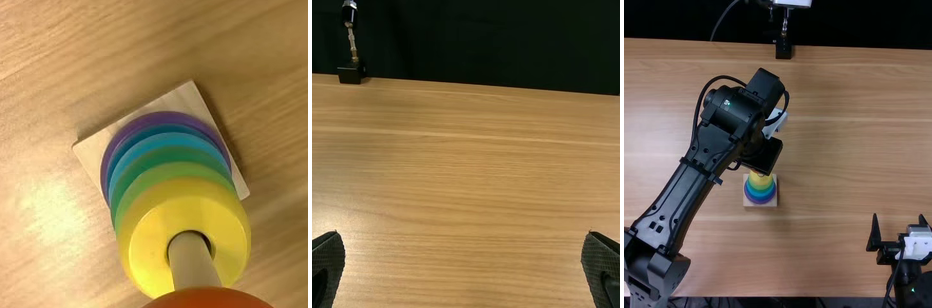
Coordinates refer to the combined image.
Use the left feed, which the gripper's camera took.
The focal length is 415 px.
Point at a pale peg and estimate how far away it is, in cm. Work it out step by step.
Position in the image: (193, 259)
Edge pixels: (170, 265), (211, 257)
Size in the image = sqrt((211 - 170)^2 + (265 - 257)^2) = 42 px
Real size ≈ 1.3 cm
Distance from the camera = focal length * real size / size in the image = 415 * 1.3 / 42 = 12.8 cm
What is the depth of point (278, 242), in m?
0.31
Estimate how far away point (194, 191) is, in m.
0.14
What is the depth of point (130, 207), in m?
0.15
